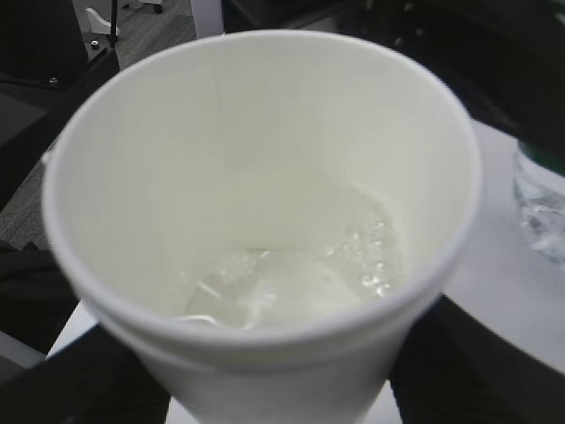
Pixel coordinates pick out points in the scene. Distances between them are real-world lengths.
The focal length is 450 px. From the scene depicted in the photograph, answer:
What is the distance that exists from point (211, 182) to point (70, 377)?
6.4 centimetres

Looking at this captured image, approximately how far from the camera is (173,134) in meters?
0.109

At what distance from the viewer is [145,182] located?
10.6 centimetres

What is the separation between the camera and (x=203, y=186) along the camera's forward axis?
0.408ft

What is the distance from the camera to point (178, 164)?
11.4cm

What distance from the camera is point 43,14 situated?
15.36 inches

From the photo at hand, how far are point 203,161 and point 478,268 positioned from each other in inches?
9.21

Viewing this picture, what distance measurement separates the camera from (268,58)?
10.7 cm

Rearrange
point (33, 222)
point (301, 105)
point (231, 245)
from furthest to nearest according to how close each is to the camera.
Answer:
point (33, 222) → point (231, 245) → point (301, 105)

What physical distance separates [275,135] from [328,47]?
29mm

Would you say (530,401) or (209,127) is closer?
(530,401)

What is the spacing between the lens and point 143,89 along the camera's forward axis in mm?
98

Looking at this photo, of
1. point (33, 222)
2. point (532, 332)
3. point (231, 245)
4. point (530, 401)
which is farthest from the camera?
point (33, 222)

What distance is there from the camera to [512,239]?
313 millimetres

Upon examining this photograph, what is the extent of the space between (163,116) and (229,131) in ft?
0.065

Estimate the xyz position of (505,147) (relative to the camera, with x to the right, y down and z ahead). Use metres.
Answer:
(0.192, -0.056, 0.392)

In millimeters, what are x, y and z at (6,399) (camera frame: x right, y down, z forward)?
(-40, 27, 67)

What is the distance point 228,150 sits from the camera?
0.123 metres

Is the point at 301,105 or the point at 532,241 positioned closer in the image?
the point at 301,105

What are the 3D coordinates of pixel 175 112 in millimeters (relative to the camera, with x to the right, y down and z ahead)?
(-25, -23, 107)

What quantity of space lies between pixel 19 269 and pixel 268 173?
0.872m

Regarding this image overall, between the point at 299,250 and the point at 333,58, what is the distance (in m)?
0.063
